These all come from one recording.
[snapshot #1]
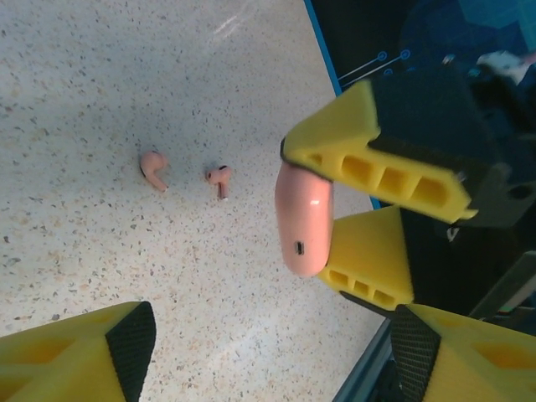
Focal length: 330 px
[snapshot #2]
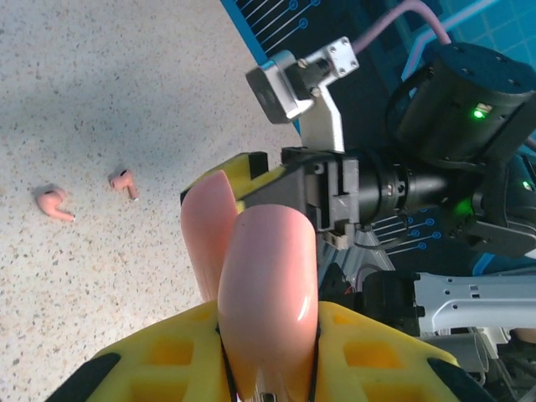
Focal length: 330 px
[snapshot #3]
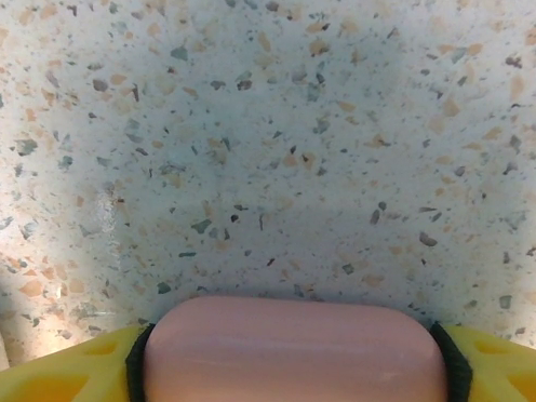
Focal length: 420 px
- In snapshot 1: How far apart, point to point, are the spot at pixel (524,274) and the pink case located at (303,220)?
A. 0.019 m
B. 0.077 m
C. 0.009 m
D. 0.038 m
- B. 0.077 m
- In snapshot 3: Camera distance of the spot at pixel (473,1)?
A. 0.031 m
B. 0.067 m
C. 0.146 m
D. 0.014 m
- B. 0.067 m
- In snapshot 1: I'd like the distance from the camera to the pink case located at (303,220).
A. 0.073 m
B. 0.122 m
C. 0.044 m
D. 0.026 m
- B. 0.122 m
